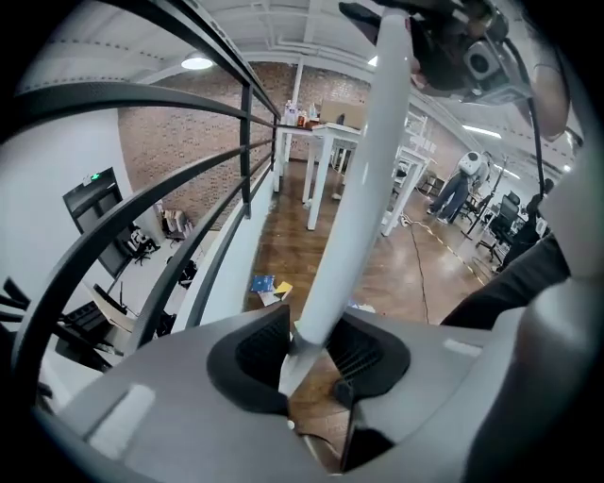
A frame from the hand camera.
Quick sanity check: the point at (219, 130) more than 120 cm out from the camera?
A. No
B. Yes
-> B
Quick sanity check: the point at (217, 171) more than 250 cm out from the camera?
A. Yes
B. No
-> A
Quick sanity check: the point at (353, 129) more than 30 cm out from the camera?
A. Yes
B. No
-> A
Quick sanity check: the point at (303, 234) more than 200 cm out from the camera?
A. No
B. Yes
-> A
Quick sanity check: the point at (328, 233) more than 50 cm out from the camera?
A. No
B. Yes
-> B
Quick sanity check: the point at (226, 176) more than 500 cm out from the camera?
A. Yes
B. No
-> B
